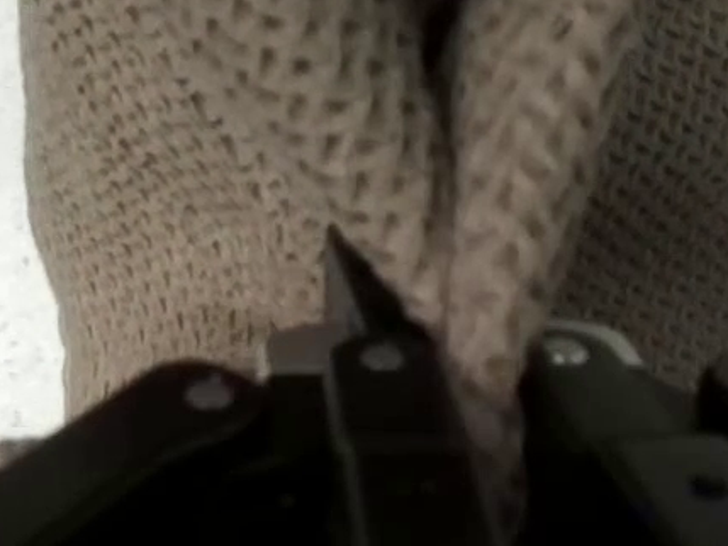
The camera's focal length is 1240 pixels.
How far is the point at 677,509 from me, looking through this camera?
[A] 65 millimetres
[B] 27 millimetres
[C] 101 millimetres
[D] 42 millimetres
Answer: [C] 101 millimetres
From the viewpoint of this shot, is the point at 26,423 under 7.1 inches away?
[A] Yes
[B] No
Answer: [B] No
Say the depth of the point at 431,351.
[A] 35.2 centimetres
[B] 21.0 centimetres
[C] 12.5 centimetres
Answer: [C] 12.5 centimetres
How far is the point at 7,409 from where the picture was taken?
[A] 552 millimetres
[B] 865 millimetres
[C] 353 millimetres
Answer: [C] 353 millimetres
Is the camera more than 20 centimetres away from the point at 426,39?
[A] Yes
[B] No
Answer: [B] No
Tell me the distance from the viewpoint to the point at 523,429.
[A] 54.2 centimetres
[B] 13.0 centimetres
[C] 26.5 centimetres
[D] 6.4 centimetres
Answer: [B] 13.0 centimetres
